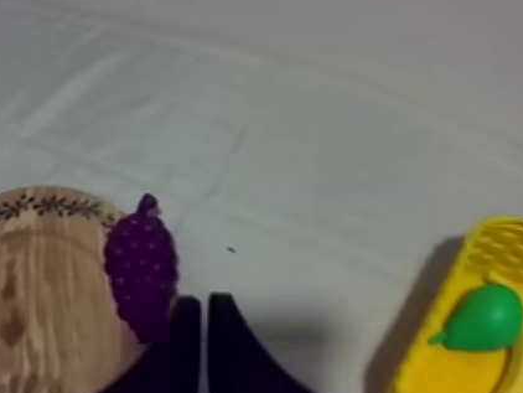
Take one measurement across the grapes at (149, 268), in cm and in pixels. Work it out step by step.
Real size ≈ 6.0 cm
Opposite edges: (110, 281), (178, 260)
Size in the image = √((178 − 110)² + (281 − 260)²) = 71 px
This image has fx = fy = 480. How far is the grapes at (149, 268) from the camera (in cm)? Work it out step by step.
Distance from the camera = focal length × real size ÷ size in the image = 480 × 6.0 ÷ 71 = 40.6 cm
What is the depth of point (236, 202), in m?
0.476
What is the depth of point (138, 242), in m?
0.395
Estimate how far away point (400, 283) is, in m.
0.436
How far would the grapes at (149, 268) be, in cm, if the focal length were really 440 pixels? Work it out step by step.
Distance from the camera = focal length × real size ÷ size in the image = 440 × 6.0 ÷ 71 = 37.2 cm
